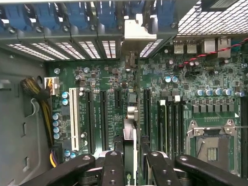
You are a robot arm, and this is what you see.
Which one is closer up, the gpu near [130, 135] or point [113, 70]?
gpu near [130, 135]

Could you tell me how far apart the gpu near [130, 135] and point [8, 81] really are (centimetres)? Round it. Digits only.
13

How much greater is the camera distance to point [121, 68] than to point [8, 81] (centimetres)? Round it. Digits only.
8

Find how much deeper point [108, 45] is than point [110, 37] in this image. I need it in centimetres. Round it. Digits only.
2

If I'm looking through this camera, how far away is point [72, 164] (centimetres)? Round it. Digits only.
9

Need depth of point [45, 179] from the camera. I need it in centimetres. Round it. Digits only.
8

